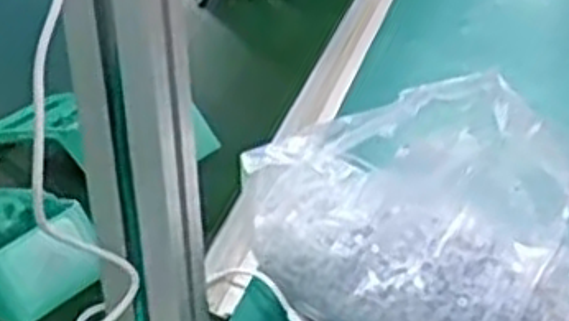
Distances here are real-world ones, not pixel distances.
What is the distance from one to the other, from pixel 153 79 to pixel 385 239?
0.17 metres

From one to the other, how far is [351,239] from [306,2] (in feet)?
1.76

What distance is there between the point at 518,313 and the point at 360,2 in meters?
0.57

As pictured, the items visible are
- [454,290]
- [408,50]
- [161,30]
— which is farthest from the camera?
[408,50]

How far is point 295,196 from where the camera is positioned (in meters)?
0.54

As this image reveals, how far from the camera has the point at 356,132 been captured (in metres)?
0.54

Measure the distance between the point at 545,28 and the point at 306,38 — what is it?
270 mm

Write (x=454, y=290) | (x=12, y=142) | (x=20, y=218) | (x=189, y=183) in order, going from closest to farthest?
(x=189, y=183), (x=454, y=290), (x=20, y=218), (x=12, y=142)

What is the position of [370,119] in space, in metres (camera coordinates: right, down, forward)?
(0.045, -0.022, 0.541)

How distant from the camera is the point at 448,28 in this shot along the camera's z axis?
3.315 feet

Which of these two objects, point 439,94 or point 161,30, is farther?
point 439,94

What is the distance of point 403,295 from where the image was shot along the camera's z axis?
1.805ft

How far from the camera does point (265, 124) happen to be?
1.05 meters

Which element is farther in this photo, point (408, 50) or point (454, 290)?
point (408, 50)

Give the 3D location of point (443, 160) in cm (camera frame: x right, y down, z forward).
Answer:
(8.1, 0.0, 52.7)

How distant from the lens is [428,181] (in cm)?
53.2

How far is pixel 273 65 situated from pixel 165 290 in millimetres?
538

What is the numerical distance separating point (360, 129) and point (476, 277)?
10.2cm

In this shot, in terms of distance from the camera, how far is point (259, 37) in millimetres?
1015

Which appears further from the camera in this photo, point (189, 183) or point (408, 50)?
point (408, 50)

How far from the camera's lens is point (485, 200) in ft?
1.81

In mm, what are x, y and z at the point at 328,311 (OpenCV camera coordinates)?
(24, 83, 560)

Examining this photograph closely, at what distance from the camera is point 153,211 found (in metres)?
0.48
